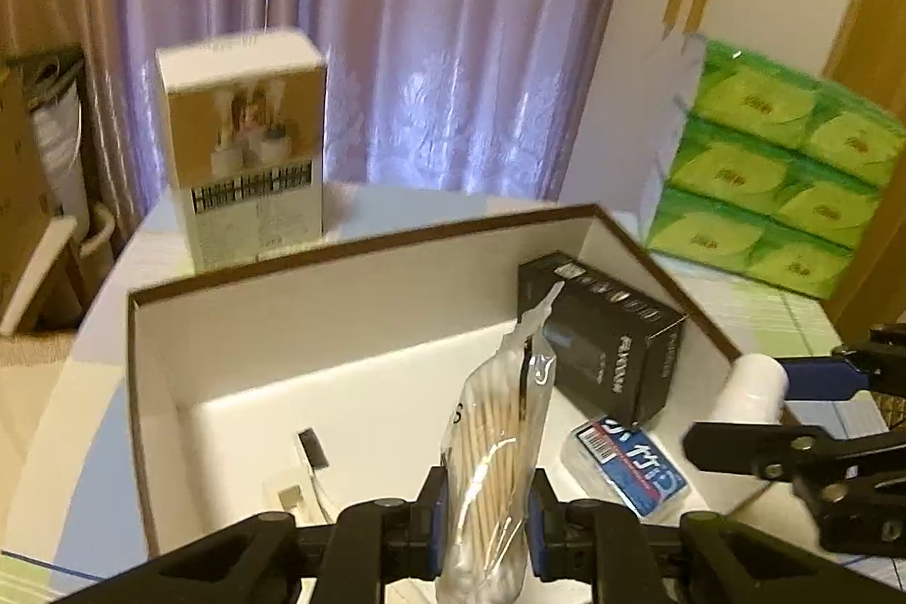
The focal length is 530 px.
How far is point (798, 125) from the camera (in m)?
0.449
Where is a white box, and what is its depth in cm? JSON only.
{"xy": [239, 99], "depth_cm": 34.2}
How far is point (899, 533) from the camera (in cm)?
9.9
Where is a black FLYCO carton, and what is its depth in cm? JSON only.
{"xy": [615, 341], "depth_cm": 33.8}
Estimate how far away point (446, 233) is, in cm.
35.0
